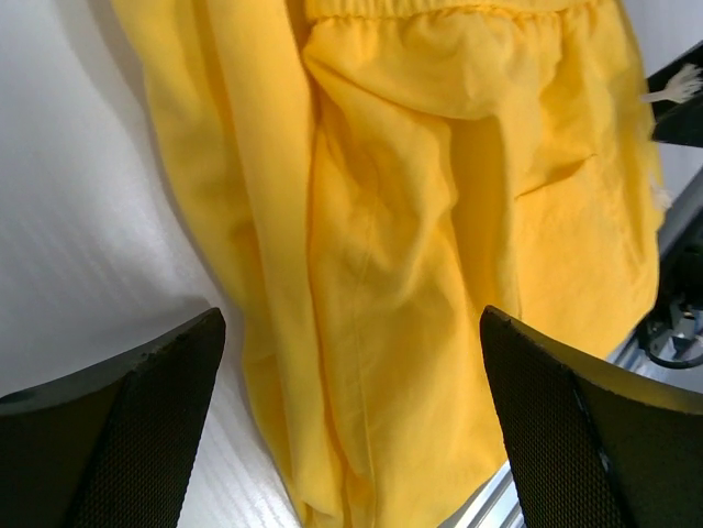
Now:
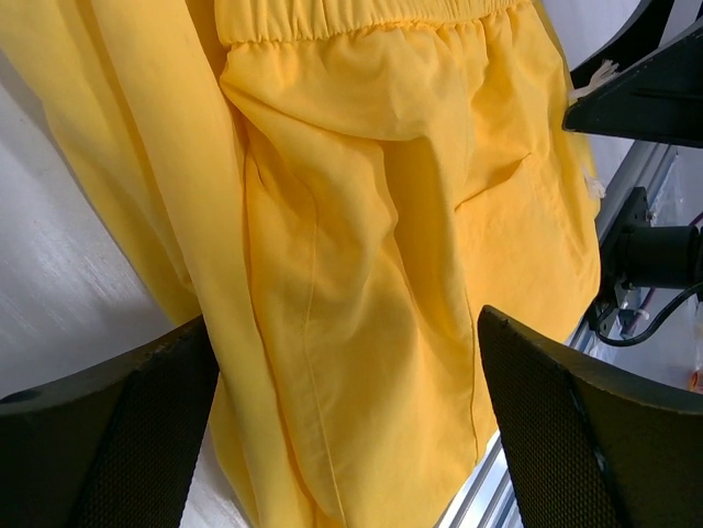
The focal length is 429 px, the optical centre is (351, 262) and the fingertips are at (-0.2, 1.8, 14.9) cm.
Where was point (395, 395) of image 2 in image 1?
[435, 370]
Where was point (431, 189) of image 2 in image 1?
[491, 173]
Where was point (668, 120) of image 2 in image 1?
out of view
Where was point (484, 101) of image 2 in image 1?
[552, 97]
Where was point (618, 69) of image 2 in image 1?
[701, 75]
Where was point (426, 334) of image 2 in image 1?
[472, 317]
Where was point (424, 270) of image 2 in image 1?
[478, 251]
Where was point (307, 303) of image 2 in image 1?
[361, 270]
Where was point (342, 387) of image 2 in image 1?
[384, 353]
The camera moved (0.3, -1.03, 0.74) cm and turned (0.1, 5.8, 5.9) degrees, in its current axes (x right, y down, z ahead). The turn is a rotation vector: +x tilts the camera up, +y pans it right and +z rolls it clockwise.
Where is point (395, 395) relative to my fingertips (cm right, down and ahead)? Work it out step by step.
In image 1: (435, 370)
Lens distortion: small
Corrected for the turn = (435, 370) rotated by (-0.1, -5.8, -5.9) degrees = (401, 362)
Parallax in y = 362 - 395 = -33 px
Pixels from centre = 362 - 262 = 100 px
Depth = (focal length * move down - pixels from centre * move ahead) / parallax = (429 * (-1.03) - 100 * 0.74) / (-33) = (-441.87 - 74) / (-33) = -515.87 / (-33) = 15.6 cm
Right of the camera = (x - centre x) * depth / focal length = (395 - 351) * 15.6 / 429 = 1.6 cm
Down from the camera = (y - centre y) * depth / focal length = (395 - 262) * 15.6 / 429 = 4.8 cm
Offset = (right, down, depth) - fingertips = (1.6, 4.8, 15.6) - (-0.2, 1.8, 14.9) = (1.8, 3.0, 0.7) cm
Between the fingers? no
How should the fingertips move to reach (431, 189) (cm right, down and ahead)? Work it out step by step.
In image 1: (491, 173)
Lens distortion: small
Corrected for the turn = (491, 173) rotated by (-0.1, -5.8, -5.9) degrees = (435, 165)
Parallax in y = 165 - 189 = -24 px
Pixels from centre = 165 - 262 = -97 px
Depth = (focal length * move down - pixels from centre * move ahead) / parallax = (429 * (-1.03) - (-97) * 0.74) / (-24) = (-441.87 - (-71.78)) / (-24) = -370.09 / (-24) = 15.4 cm
Right of the camera = (x - centre x) * depth / focal length = (431 - 351) * 15.4 / 429 = 2.9 cm
Down from the camera = (y - centre y) * depth / focal length = (189 - 262) * 15.4 / 429 = -2.6 cm
Offset = (right, down, depth) - fingertips = (2.9, -2.6, 15.4) - (-0.2, 1.8, 14.9) = (3.1, -4.4, 0.5) cm
Between the fingers? no
